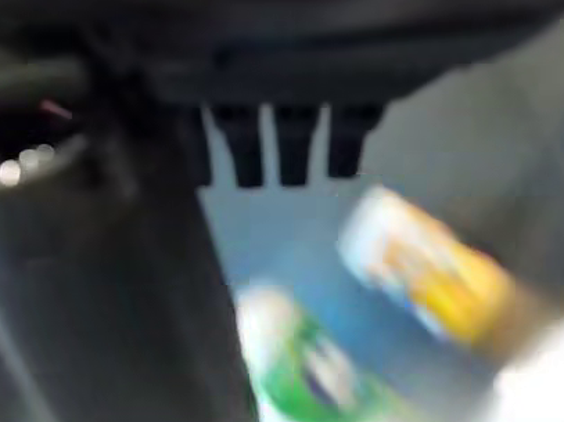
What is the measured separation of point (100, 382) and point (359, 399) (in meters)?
0.118

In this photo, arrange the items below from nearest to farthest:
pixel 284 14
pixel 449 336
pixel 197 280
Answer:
pixel 284 14, pixel 197 280, pixel 449 336

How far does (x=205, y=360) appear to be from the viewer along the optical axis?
0.263 feet

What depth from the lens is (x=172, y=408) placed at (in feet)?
0.261

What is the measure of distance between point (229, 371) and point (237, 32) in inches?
2.55

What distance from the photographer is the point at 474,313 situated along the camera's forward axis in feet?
0.768

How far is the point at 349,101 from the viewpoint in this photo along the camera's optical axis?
0.219 feet

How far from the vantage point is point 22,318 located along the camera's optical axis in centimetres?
6.3

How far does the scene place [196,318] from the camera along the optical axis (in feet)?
0.248

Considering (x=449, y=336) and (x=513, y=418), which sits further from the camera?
(x=449, y=336)

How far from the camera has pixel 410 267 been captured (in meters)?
0.248

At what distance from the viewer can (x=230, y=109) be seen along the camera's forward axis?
85 millimetres

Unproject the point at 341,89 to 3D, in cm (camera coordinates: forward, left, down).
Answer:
(6.4, -0.9, -1.9)

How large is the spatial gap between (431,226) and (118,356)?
22.5 cm

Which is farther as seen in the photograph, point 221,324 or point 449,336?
point 449,336

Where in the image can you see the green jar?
[316, 375]

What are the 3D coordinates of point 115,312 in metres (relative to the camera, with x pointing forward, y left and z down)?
(0.066, 0.026, 0.015)
